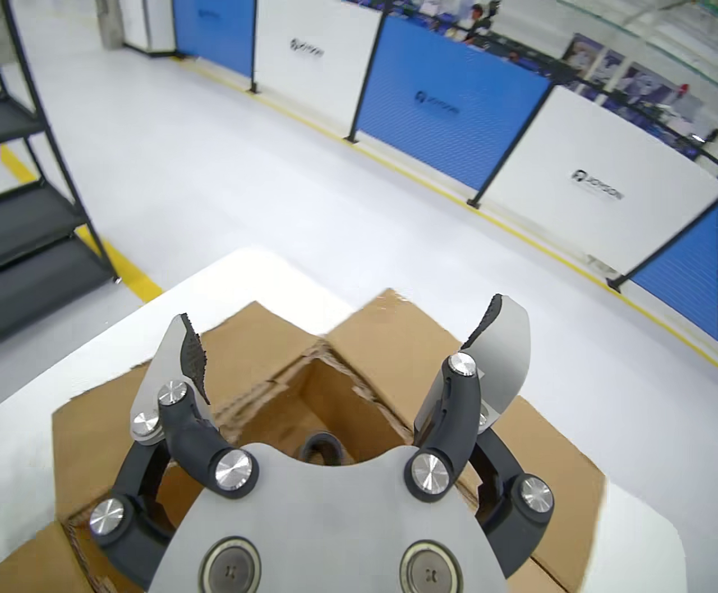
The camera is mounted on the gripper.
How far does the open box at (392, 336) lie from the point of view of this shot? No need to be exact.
30 centimetres
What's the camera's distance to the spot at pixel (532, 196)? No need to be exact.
230 centimetres
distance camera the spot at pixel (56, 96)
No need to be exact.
205 centimetres
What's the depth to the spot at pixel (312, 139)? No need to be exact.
259 centimetres
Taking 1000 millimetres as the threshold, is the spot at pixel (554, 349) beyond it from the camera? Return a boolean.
True
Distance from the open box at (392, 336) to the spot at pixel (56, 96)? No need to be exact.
343 centimetres
